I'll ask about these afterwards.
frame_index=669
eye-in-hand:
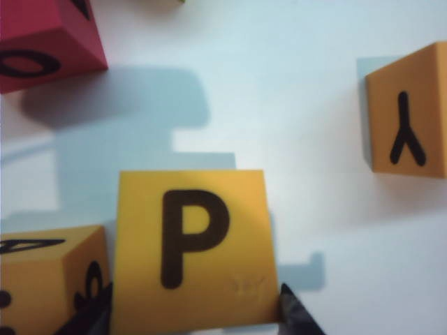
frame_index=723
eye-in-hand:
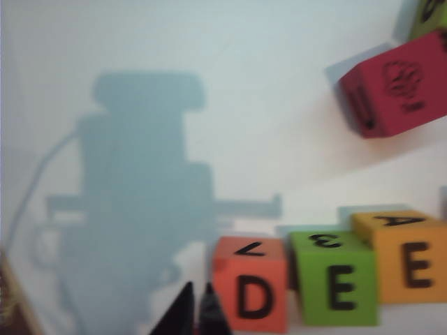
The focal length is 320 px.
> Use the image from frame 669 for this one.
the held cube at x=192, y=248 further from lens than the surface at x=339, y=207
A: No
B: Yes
A
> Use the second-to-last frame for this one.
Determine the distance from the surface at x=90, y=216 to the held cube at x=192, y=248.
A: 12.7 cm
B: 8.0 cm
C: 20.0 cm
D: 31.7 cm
B
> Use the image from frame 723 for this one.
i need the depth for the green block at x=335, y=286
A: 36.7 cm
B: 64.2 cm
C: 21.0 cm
C
